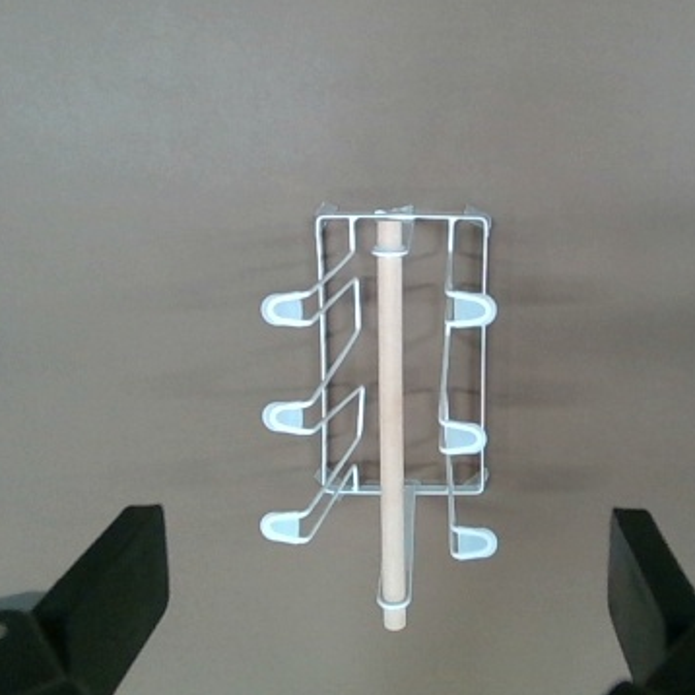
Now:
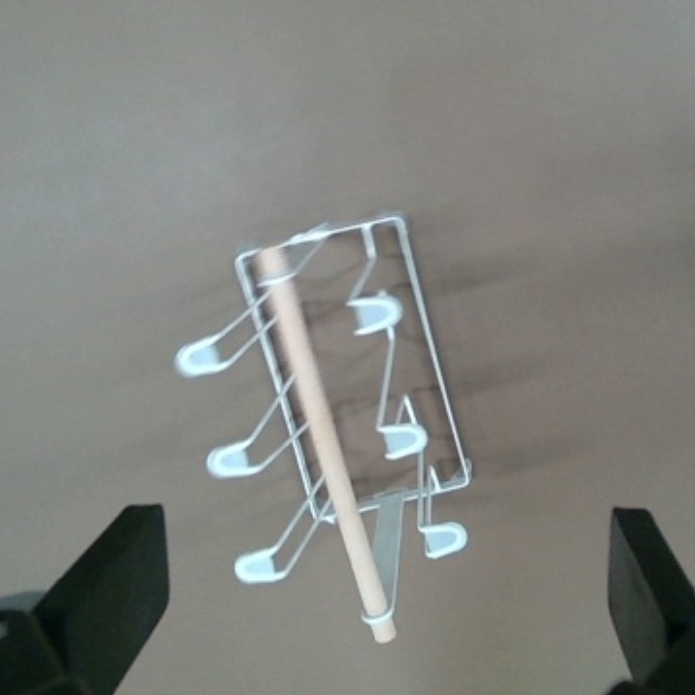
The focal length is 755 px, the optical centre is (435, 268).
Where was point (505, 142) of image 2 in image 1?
[606, 173]
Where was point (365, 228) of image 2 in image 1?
[451, 220]
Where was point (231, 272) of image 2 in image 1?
[308, 230]
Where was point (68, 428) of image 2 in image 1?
[103, 342]
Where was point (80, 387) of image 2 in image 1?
[126, 305]
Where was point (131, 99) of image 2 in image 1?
[253, 37]
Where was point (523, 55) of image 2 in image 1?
[645, 93]
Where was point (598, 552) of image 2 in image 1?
[587, 588]
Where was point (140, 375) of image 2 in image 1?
[189, 308]
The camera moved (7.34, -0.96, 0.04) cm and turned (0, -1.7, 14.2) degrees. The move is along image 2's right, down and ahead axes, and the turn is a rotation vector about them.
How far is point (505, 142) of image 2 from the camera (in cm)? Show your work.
Same point in image 1: (606, 173)
Lens distortion: small
With the camera's turn undone = (606, 173) rotated by (0, 1.7, -14.2) degrees = (601, 130)
Shift in x = 601 - 505 = 96 px
Pixels from centre = 601 - 435 = 166 px
Depth = (focal length × move right - pixels from centre × move ahead) / shift = (755 × 7.34 - 166 × 0.04) / 96 = (5541.7 - 6.64) / 96 = 5535.06 / 96 = 57.7 cm
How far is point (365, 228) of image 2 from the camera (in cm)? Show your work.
Same point in image 1: (451, 220)
Lens distortion: small
With the camera's turn undone = (451, 220) rotated by (0, 1.7, -14.2) degrees = (461, 215)
Shift in x = 461 - 365 = 96 px
Pixels from centre = 461 - 435 = 26 px
Depth = (focal length × move right - pixels from centre × move ahead) / shift = (755 × 7.34 - 26 × 0.04) / 96 = (5541.7 - 1.04) / 96 = 5540.66 / 96 = 57.7 cm
